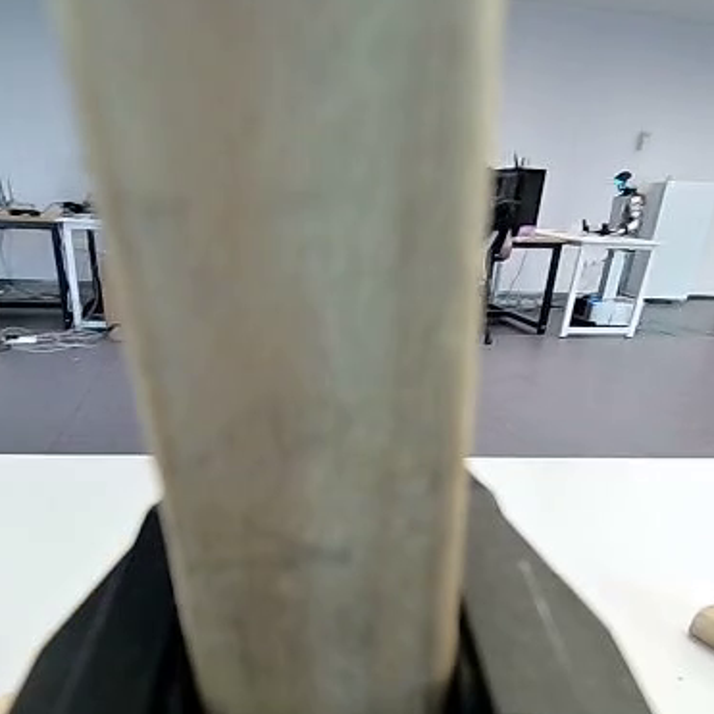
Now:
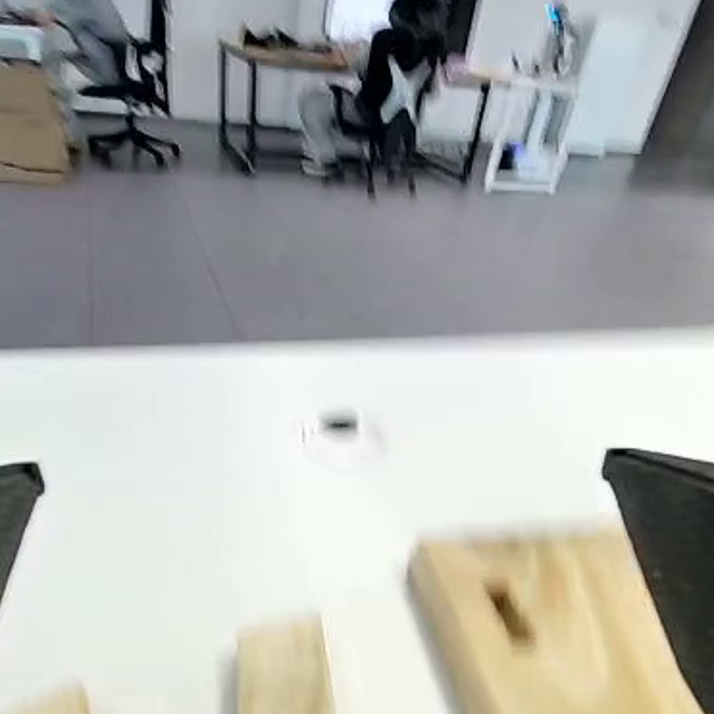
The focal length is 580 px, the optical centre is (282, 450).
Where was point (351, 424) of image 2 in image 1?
hidden
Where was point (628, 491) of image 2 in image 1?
on the gripper
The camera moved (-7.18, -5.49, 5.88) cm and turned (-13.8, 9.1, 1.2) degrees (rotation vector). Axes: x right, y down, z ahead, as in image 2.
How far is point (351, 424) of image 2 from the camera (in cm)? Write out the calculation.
Match in image 1: hidden, so can't triangulate
Estimated depth ≈ 42.9 cm
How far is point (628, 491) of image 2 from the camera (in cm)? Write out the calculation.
Match in image 1: it moves with the camera, so can't triangulate
Estimated depth ≈ 9.2 cm
